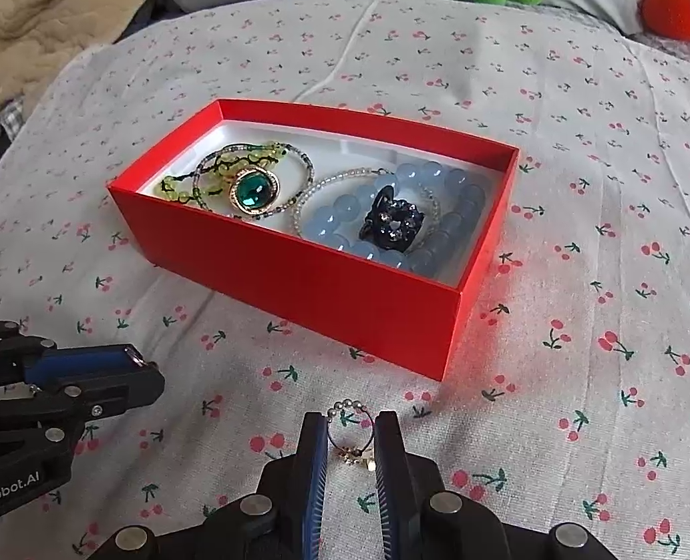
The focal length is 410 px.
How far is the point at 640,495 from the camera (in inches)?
4.16

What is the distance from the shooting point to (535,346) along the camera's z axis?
0.155m

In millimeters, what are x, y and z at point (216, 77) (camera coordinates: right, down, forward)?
(-137, -220, 388)

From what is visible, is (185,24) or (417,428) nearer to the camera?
(417,428)

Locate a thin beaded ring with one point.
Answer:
(349,421)

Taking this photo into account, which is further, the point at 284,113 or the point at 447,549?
the point at 284,113

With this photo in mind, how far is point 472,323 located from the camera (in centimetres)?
16.9

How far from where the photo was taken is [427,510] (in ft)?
0.223

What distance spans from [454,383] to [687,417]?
0.106m

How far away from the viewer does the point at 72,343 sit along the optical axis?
0.185 meters

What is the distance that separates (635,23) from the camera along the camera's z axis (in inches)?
19.31

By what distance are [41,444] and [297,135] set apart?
0.187 metres

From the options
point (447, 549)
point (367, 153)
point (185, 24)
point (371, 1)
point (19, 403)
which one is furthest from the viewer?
point (185, 24)

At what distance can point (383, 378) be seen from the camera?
0.516 feet

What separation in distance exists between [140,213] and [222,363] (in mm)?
86

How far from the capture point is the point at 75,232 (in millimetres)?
241

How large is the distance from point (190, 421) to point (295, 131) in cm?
15.7

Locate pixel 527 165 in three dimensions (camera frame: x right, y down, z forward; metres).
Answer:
(0.111, -0.073, 0.228)
